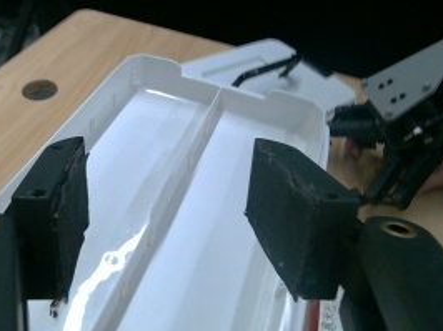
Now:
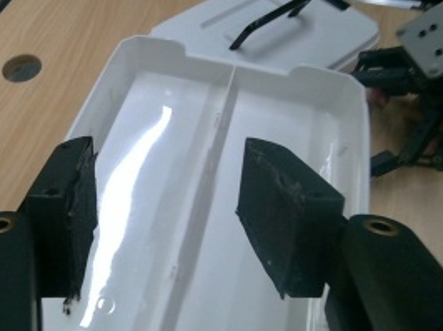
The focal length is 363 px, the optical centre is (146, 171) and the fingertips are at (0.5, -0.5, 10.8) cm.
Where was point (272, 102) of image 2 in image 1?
[250, 122]
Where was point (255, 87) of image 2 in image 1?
[237, 108]
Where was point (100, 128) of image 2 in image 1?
[96, 131]
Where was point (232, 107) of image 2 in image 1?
[216, 121]
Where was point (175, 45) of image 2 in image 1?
[173, 66]
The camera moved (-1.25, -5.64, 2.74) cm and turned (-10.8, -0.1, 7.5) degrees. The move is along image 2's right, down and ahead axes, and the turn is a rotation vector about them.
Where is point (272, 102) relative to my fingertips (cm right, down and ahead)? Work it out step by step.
Match in image 1: (250, 122)
Lens distortion: small
With the camera's turn undone = (250, 122) rotated by (10.8, 0.1, -7.5) degrees = (243, 36)
Shift in y = 36 - 102 = -66 px
Pixels from centre = 36 - 171 = -135 px
Depth = (focal length * move down - pixels from centre * move ahead) / shift = (363 * (-5.64) - (-135) * 2.74) / (-66) = (-2047.32 - (-369.9)) / (-66) = -1677.42 / (-66) = 25.4 cm
Right of the camera = (x - centre x) * depth / focal length = (272 - 146) * 25.4 / 363 = 8.8 cm
Down from the camera = (y - centre y) * depth / focal length = (102 - 171) * 25.4 / 363 = -4.8 cm
From the fingertips = (right, down, depth) - fingertips = (8.8, -4.8, 25.4) - (0.5, -0.5, 10.8) = (8.3, -4.3, 14.6) cm
Would the fingertips close on that exact spot? no
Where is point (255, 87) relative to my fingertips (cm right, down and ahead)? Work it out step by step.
Match in image 1: (237, 108)
Lens distortion: small
With the camera's turn undone = (237, 108) rotated by (10.8, 0.1, -7.5) degrees = (229, 22)
Shift in y = 22 - 87 = -65 px
Pixels from centre = 22 - 171 = -149 px
Depth = (focal length * move down - pixels from centre * move ahead) / shift = (363 * (-5.64) - (-149) * 2.74) / (-65) = (-2047.32 - (-408.26)) / (-65) = -1639.06 / (-65) = 25.2 cm
Right of the camera = (x - centre x) * depth / focal length = (255 - 146) * 25.2 / 363 = 7.6 cm
Down from the camera = (y - centre y) * depth / focal length = (87 - 171) * 25.2 / 363 = -5.8 cm
From the fingertips = (right, down, depth) - fingertips = (7.6, -5.8, 25.2) - (0.5, -0.5, 10.8) = (7.1, -5.3, 14.4) cm
Would the fingertips close on that exact spot? no
